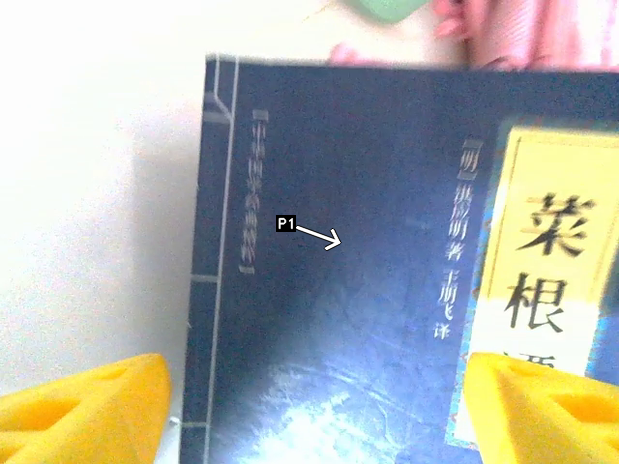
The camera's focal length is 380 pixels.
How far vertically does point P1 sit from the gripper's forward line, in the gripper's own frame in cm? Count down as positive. -2.1
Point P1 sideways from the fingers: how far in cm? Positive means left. -0.7
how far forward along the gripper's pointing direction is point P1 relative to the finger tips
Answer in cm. 3.0
